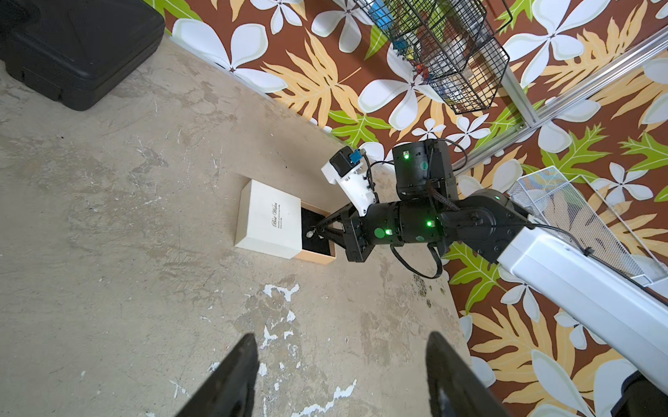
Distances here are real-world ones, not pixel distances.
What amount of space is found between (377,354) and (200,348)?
295mm

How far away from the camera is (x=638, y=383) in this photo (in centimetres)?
26.0

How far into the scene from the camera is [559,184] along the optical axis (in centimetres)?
68.6

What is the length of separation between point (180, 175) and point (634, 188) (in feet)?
2.994

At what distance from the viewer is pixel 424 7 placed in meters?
0.496

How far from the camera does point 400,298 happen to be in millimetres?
605

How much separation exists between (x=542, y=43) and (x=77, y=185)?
0.871 m

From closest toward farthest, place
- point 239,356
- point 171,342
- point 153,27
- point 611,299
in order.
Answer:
point 239,356
point 611,299
point 171,342
point 153,27

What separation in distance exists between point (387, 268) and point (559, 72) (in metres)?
0.639

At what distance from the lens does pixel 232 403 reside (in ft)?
0.261

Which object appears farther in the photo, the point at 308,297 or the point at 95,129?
the point at 308,297

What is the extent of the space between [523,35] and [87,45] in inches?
30.10

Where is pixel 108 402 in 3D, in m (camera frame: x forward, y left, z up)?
(0.257, 0.195, -0.157)

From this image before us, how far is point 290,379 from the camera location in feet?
1.215

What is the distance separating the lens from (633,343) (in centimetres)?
24.1

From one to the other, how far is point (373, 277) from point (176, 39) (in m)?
0.578

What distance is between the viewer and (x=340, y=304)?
48.2cm

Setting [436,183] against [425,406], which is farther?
[425,406]

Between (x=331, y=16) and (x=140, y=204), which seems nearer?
(x=140, y=204)

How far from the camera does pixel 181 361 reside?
303 mm

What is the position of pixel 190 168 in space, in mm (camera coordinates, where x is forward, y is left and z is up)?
(403, 205, 55)

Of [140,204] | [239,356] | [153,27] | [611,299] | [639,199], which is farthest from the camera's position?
[639,199]

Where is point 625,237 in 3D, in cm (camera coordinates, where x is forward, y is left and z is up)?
(57.7, -64.2, -5.8)
